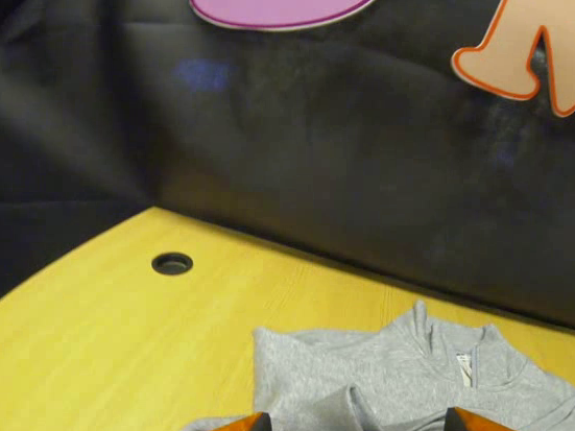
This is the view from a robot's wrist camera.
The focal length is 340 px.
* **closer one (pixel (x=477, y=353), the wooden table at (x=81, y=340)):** The wooden table at (x=81, y=340)
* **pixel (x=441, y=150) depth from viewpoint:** 0.356m
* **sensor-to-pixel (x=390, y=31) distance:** 0.318m
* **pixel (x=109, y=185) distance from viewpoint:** 0.501m
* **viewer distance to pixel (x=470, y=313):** 0.386m
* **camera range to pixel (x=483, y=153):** 0.340m
